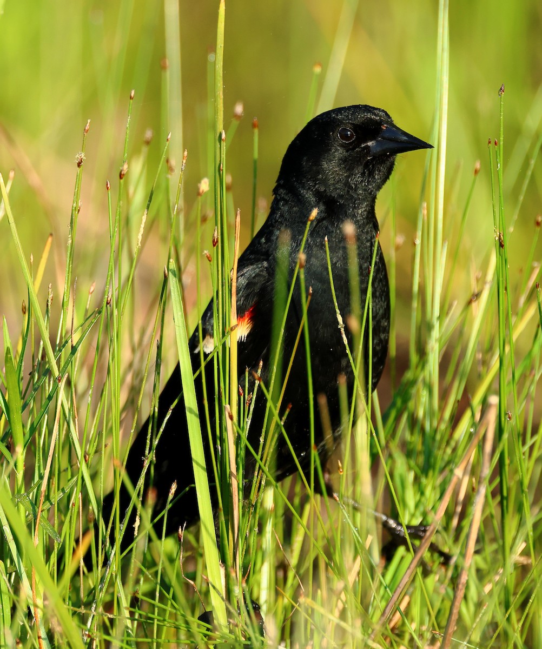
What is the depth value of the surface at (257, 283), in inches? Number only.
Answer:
19.7
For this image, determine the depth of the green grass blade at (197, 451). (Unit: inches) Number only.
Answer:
15.9
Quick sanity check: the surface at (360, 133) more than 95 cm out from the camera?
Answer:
Nope.
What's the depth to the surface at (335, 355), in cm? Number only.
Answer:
48.1
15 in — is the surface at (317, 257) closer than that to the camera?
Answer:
Nope.
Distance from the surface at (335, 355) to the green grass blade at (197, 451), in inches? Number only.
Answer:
4.0
